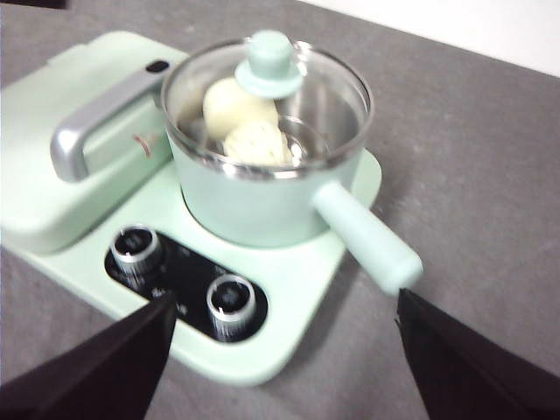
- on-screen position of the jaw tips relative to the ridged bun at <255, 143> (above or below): below
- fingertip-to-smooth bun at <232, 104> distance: 23.4cm
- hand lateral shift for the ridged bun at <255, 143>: left: 2.4cm
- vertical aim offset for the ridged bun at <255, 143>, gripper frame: up: 1.1cm
